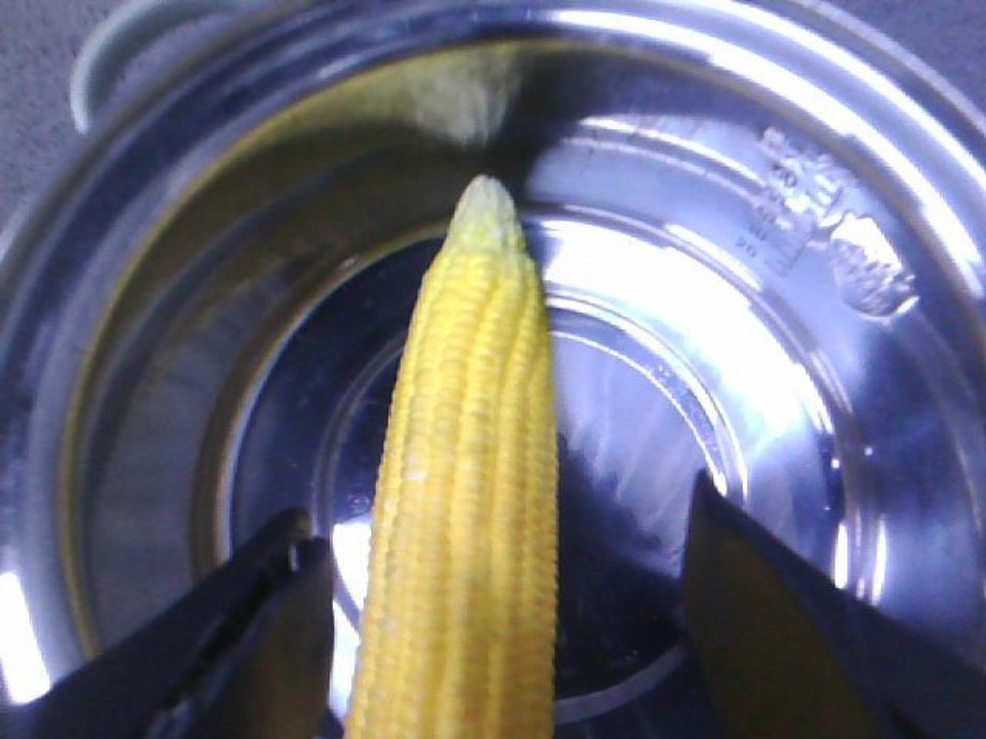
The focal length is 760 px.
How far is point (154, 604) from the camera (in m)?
0.183
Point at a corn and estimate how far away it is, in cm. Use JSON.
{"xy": [461, 524], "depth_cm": 15.7}
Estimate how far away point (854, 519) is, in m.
0.211
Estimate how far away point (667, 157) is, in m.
0.216
